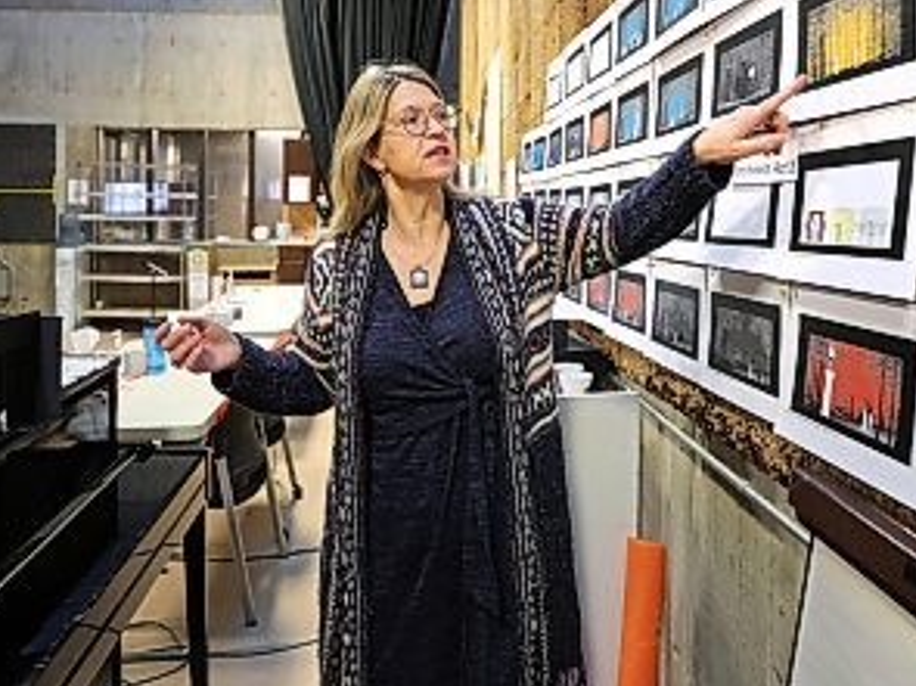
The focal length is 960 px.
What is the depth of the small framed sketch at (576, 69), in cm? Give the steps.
Endpoints: (583, 46), (565, 97)
Actual size ≈ 13.3 cm
Size in the image = √((583 − 565)² + (97 − 46)²) = 54 px
Distance from the camera = focal length × actual size ÷ size in the image = 960 × 13.3 ÷ 54 = 236.4 cm
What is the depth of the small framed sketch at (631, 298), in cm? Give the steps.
Endpoints: (631, 272), (628, 328)
Actual size ≈ 10.3 cm
Size in the image = √((631 − 628)² + (328 − 272)²) = 56 px
Distance from the camera = focal length × actual size ÷ size in the image = 960 × 10.3 ÷ 56 = 176.6 cm
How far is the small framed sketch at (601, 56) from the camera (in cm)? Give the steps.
Endpoints: (608, 24), (589, 80)
Actual size ≈ 12.5 cm
Size in the image = √((608 − 589)² + (80 − 24)²) = 59 px
Distance from the camera = focal length × actual size ÷ size in the image = 960 × 12.5 ÷ 59 = 203.4 cm
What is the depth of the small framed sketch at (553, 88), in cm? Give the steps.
Endpoints: (554, 63), (554, 106)
Actual size ≈ 12.2 cm
Size in the image = 106 − 63 = 43 px
Distance from the camera = focal length × actual size ÷ size in the image = 960 × 12.2 ÷ 43 = 272.4 cm
